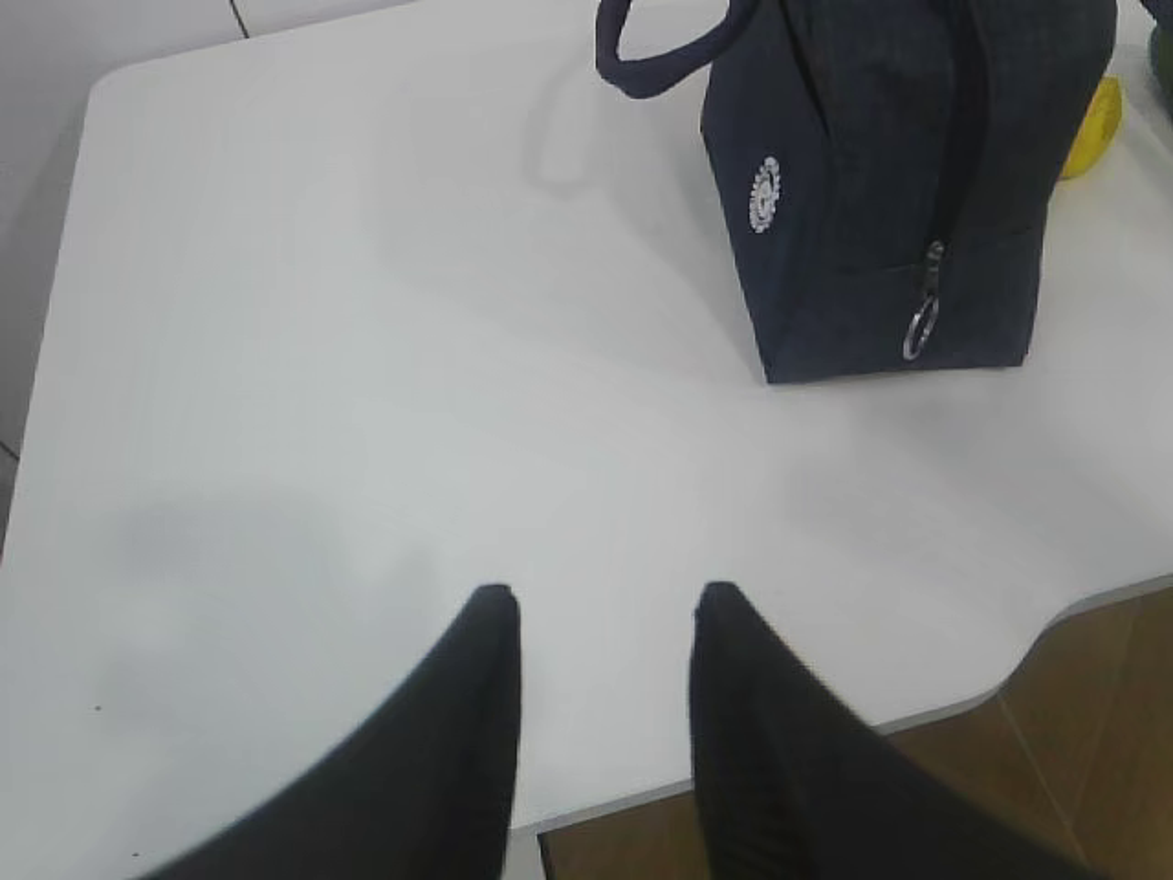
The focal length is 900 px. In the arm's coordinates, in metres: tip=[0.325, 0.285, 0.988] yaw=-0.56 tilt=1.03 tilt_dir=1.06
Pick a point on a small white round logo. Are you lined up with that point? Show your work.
Small white round logo: pixel (767, 184)
Spot straight below the gripper: below the picture
Gap right in the picture ≈ 0.066 m
Gap up in the picture ≈ 0.301 m
Picture right, in the arm's axes = (cos(yaw), sin(yaw)) = (cos(-0.56), sin(-0.56)) = (0.847, -0.531)
Picture up, in the arm's axes = (-sin(yaw), cos(yaw)) = (0.531, 0.847)
Move = gap right × picture right + gap up × picture up = 0.066 × (0.847, -0.531) + 0.301 × (0.531, 0.847) = (0.216, 0.220) m
New position = tip + move = (0.325, 0.285) + (0.216, 0.220) = (0.541, 0.505) m
Distance to move = √(0.216² + 0.220²) = 0.308 m
Lined up (within 0.02 m)? 0.308 ≥ 0.02, so no
